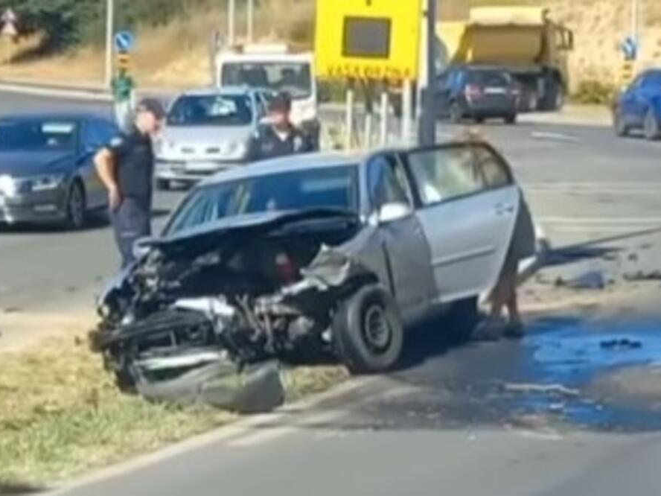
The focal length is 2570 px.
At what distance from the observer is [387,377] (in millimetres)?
17125

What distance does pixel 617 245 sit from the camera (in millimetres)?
28471

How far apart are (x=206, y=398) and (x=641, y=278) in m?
9.34

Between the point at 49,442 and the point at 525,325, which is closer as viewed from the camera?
the point at 49,442

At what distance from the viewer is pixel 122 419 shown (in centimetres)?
1507

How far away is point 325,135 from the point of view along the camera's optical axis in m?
45.7

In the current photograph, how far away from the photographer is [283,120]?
116 feet

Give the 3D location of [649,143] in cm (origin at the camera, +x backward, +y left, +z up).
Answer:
(-5647, -701, 230)

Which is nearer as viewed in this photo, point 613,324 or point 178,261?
point 178,261

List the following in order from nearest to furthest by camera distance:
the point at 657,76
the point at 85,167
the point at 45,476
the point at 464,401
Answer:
the point at 45,476
the point at 464,401
the point at 85,167
the point at 657,76

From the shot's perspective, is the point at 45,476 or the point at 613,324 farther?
the point at 613,324

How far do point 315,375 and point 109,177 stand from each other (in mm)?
4508

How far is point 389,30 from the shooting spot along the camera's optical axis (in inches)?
1001

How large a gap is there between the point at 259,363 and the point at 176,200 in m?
20.3

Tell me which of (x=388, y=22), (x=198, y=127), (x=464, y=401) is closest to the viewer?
(x=464, y=401)

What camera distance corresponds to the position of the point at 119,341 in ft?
54.3

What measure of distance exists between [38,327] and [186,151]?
18840 millimetres

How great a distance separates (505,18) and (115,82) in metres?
29.0

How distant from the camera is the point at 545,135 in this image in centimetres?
6088

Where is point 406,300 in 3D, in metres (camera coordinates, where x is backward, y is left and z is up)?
(-18.09, -0.54, -0.37)

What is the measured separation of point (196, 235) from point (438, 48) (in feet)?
43.4

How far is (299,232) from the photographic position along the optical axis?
57.4 feet

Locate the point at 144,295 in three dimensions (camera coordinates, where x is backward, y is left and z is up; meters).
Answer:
(-17.09, 1.24, -0.31)
